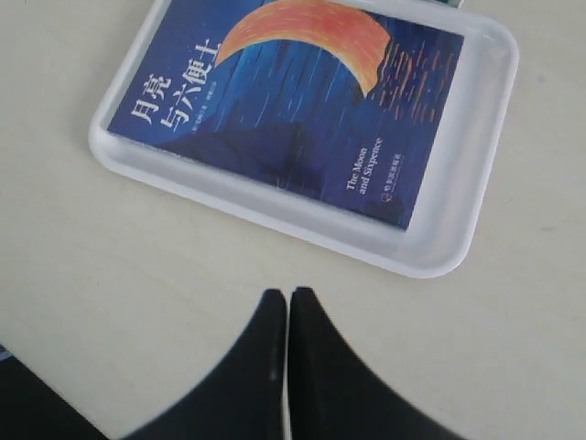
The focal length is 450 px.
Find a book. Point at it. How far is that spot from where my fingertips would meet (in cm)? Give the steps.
Where the fingertips would meet: at (289, 320), depth ~ 12.0 cm
Book: at (314, 100), depth ~ 31.0 cm
Forward = object depth - fingertip depth = 31.0 - 12.0 = 19.0 cm
Right of the fingertips ~ 1.7 cm
Down from the fingertips ~ -10.1 cm
Straight-line distance = sqrt(forward**2 + right**2 + down**2) = sqrt(19.0**2 + 1.7**2 + (-10.1)**2) = 21.6 cm
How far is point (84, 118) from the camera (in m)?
0.328
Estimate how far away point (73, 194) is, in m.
0.309
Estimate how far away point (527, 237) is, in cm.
28.5
